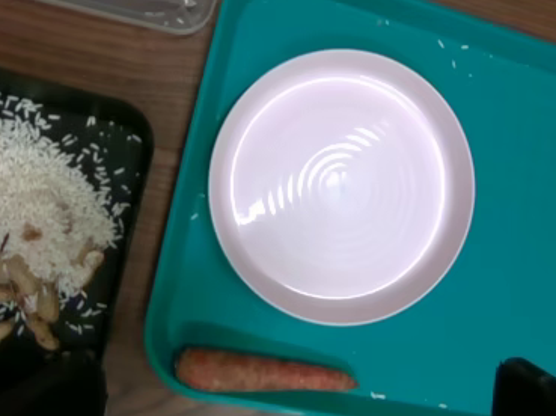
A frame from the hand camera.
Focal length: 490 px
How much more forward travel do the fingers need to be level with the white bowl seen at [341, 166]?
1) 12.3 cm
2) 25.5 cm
2
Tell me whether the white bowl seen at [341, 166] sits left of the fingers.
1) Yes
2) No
2
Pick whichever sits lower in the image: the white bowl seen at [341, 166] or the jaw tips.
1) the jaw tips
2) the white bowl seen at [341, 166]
1
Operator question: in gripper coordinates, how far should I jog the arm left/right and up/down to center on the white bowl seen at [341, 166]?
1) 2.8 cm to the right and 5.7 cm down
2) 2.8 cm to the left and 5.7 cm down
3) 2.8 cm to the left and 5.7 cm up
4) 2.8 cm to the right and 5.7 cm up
1
